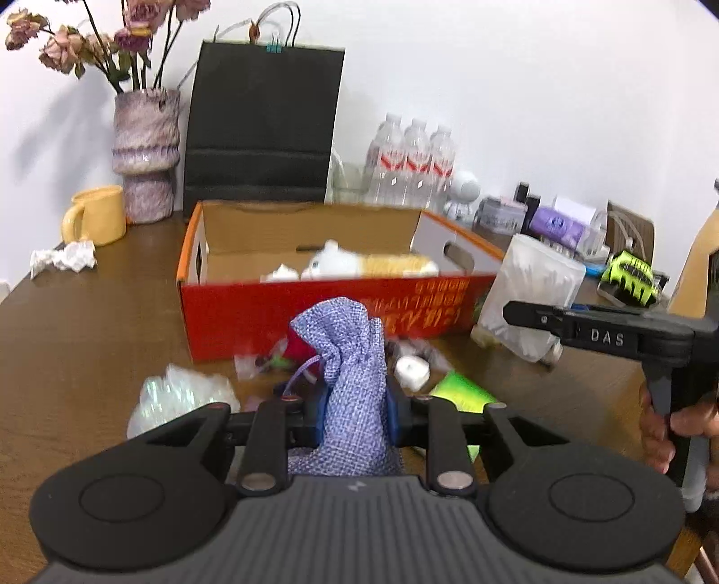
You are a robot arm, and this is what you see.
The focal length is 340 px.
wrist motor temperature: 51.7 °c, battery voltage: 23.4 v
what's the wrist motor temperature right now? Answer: the wrist motor temperature is 51.7 °c.
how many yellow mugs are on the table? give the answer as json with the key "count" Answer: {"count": 1}
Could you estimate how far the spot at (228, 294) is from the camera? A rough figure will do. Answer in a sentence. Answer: By my estimate, the spot at (228, 294) is 0.22 meters from the camera.
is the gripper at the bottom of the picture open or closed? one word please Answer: open
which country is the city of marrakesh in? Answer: marrakesh is in morocco.
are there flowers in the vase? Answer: yes, there are some dried-looking pinkish flowers in it.
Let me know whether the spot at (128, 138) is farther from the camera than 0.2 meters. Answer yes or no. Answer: yes
